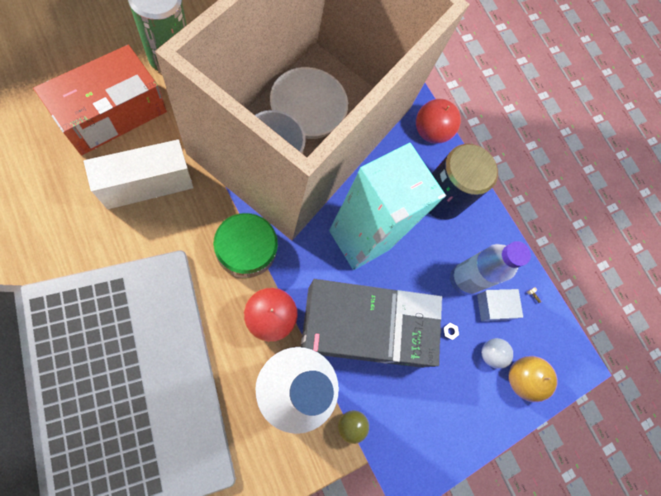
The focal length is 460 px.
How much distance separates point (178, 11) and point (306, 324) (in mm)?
439

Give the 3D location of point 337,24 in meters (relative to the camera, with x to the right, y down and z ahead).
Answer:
(0.011, -0.335, 0.689)

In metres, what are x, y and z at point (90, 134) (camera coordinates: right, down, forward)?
(-0.322, -0.152, 0.616)

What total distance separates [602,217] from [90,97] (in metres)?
1.621

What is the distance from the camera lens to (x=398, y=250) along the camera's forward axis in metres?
0.678

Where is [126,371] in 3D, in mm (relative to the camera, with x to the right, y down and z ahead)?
(-250, 152, 565)

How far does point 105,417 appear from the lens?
1.796 ft

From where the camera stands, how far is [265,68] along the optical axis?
65.8 centimetres

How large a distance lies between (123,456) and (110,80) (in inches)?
18.71

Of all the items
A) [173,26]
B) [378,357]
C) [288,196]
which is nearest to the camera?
[288,196]

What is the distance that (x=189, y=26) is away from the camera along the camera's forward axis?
473mm

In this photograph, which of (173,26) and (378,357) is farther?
(173,26)

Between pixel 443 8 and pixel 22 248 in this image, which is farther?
pixel 22 248

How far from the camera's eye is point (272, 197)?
568 mm

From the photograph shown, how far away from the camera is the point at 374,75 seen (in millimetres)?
722

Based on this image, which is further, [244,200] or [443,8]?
[244,200]

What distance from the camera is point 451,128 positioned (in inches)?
27.16

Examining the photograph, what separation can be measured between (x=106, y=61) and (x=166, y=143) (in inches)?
5.69

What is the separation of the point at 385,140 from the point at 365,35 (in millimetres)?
154

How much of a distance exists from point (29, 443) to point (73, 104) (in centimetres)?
41.3

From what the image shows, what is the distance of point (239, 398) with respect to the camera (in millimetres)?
589

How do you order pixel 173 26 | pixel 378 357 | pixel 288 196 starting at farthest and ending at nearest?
pixel 173 26
pixel 378 357
pixel 288 196

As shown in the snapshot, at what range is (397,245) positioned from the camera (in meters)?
0.680
